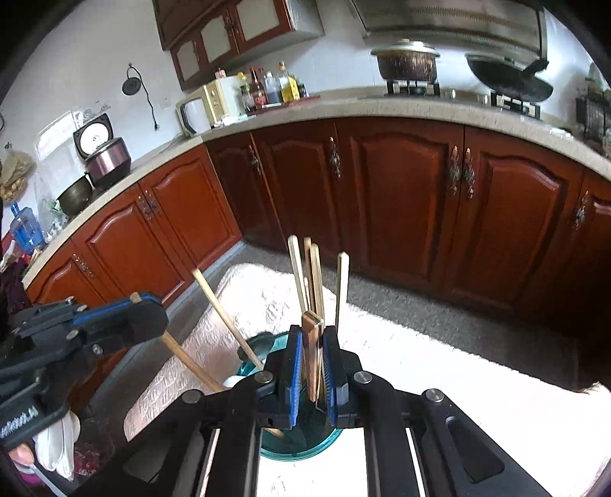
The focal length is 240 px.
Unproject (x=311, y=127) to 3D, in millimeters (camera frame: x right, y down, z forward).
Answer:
(6, -486, 702)

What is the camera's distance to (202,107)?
1.00 meters

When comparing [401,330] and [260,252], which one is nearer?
[401,330]

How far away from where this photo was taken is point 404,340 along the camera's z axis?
0.890 feet

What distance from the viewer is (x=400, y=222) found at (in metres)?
0.78

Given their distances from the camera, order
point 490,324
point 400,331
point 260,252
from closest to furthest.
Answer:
point 400,331
point 490,324
point 260,252

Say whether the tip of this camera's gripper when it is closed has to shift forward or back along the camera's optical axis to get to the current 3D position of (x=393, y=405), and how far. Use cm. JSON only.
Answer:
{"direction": "back", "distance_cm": 6.6}

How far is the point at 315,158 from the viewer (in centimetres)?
78.9

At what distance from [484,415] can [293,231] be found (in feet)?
3.56

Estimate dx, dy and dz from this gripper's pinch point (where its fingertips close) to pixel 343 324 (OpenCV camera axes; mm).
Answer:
(46, 39, 188)

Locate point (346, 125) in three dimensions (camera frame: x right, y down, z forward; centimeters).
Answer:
(11.6, -45.0, 63.2)

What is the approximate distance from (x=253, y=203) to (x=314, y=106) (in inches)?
26.11

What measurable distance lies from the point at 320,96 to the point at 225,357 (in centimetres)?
129.7

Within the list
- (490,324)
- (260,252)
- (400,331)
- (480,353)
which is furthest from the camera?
(260,252)

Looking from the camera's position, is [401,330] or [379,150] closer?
[401,330]

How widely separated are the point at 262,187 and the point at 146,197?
0.58m

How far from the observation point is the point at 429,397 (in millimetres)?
65

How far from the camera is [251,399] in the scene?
0.07 metres

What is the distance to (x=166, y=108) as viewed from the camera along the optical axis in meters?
1.15

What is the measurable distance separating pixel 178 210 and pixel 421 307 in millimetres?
1270

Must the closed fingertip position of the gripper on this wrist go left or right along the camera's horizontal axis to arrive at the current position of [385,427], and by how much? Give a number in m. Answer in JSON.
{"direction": "right", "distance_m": 0.021}

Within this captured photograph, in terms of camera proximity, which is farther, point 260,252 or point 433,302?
point 260,252

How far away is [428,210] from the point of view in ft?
2.22

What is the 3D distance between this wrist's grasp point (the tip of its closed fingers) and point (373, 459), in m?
0.09

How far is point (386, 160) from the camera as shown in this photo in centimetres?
64.9

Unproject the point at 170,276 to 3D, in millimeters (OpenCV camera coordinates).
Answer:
(-762, 37, 1134)

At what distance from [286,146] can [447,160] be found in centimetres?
58.4
